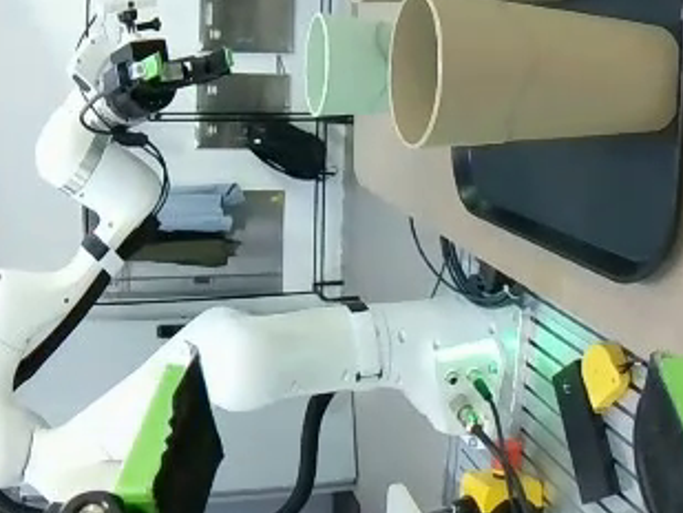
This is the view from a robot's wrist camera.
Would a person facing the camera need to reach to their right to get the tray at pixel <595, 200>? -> no
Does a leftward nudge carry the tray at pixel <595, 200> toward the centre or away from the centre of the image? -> toward the centre
